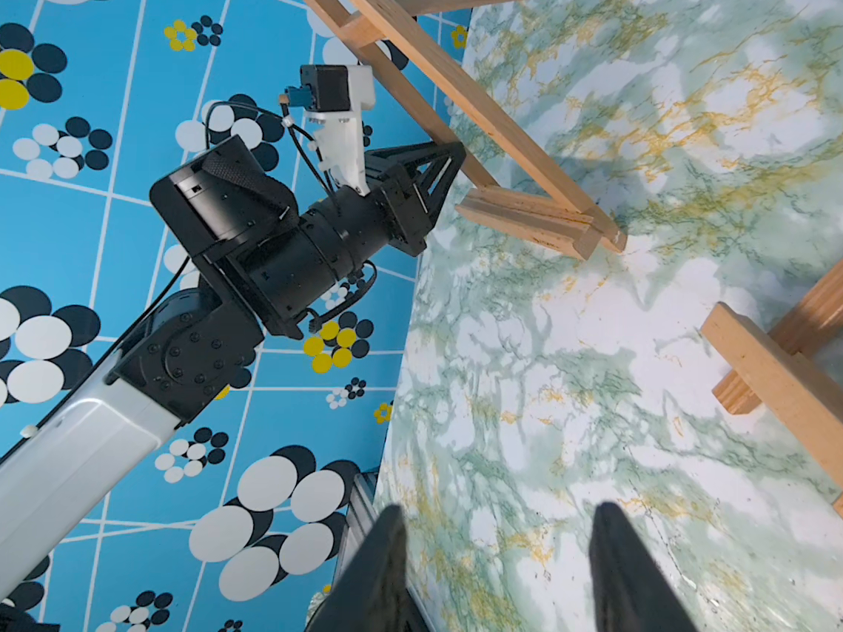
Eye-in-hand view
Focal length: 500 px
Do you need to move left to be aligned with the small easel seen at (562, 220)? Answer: No
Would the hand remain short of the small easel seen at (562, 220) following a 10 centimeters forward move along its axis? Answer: Yes
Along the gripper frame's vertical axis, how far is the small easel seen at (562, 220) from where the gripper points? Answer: Down by 6.4 centimeters
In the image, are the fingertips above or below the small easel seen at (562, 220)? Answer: Below
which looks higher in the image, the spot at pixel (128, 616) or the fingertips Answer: The fingertips
